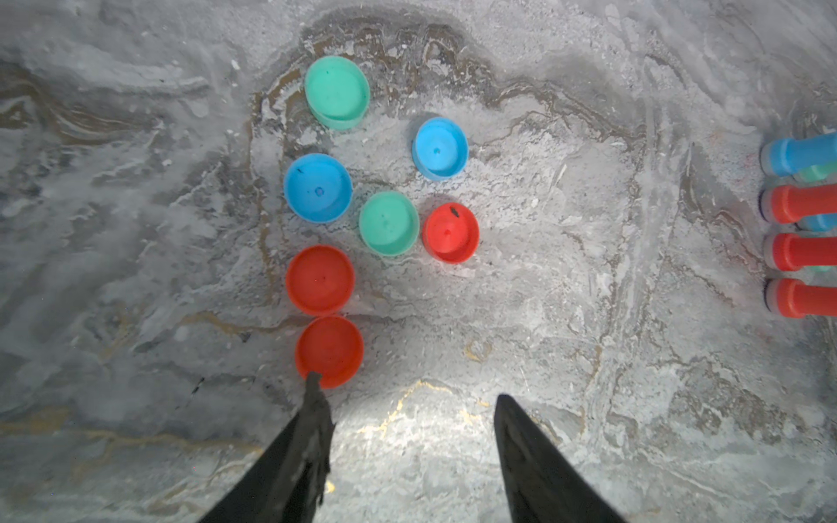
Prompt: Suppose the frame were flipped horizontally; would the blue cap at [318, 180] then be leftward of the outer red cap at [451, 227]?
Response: no

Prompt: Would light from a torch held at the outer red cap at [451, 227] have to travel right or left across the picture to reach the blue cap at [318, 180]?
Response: left

